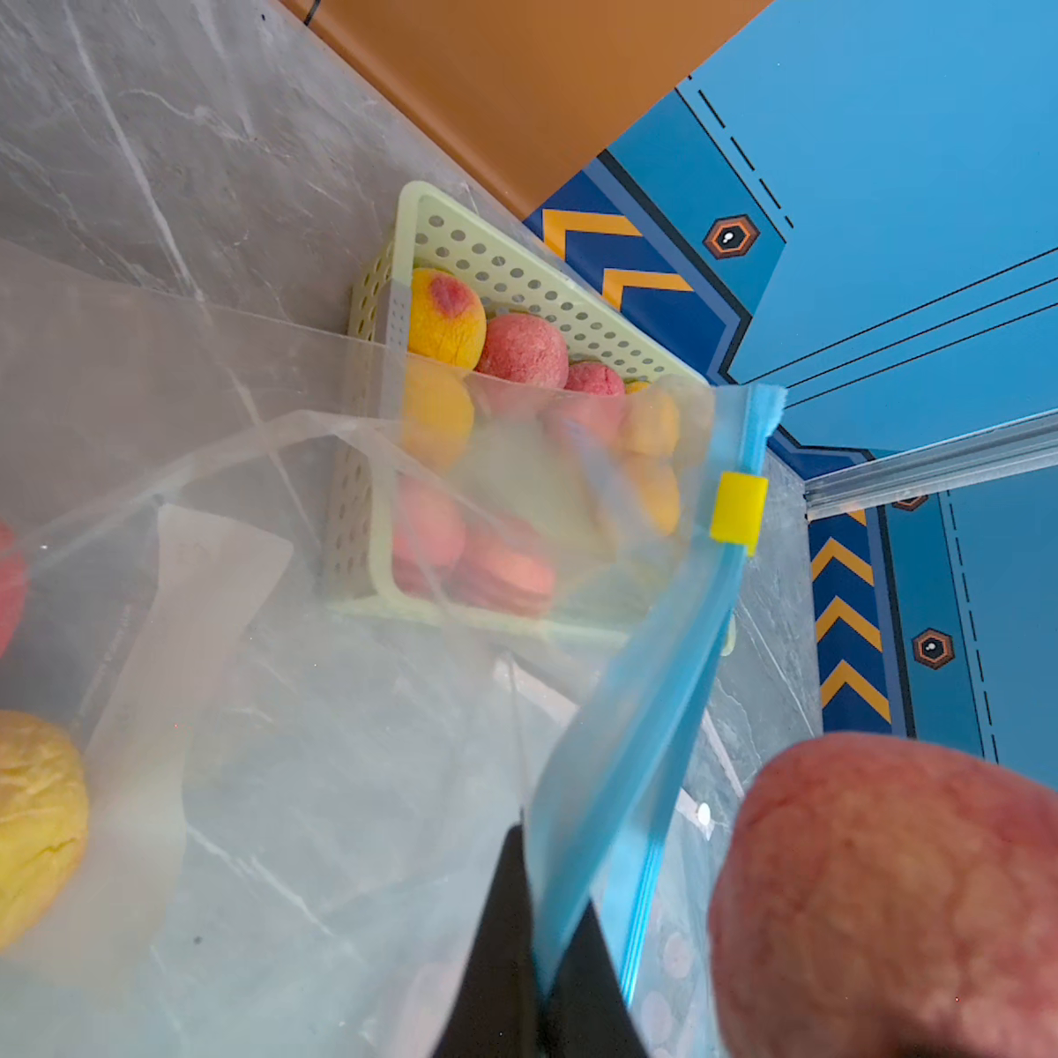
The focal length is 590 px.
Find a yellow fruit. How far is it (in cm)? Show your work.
Position in the image: (446, 321)
Edge pixels: (444, 363), (451, 275)
Apparent span = √((451 - 444)² + (363 - 275)²) = 88 px
Real span ≈ 4.8 cm
Distance from the camera = focal length · real span / apparent span = 590 · 4.8 / 88 = 32.2 cm
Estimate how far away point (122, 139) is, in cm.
28.8
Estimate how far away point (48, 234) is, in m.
0.259
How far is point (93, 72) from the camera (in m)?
0.285
